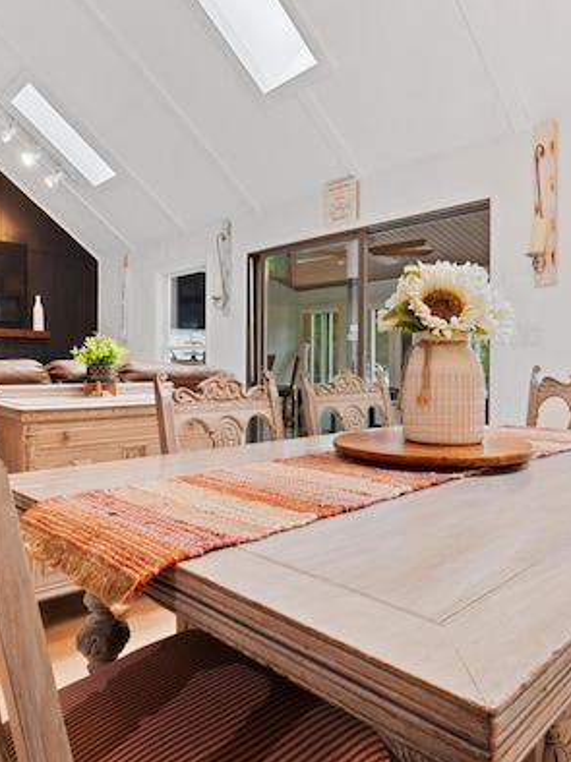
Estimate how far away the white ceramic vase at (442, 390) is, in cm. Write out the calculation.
Edge pixels: (441, 338), (441, 445)
True size ≈ 24.9 cm
Size in pixels = 445 - 338 = 107 px
Focal length ≈ 580 px
Distance = focal length × true size / size in pixels = 580 × 24.9 / 107 = 135.0 cm
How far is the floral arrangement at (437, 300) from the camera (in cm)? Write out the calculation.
Edge pixels: (377, 315), (513, 315)
True size ≈ 31.0 cm
Size in pixels = 513 - 377 = 136 px
Distance = focal length × true size / size in pixels = 580 × 31.0 / 136 = 132.2 cm
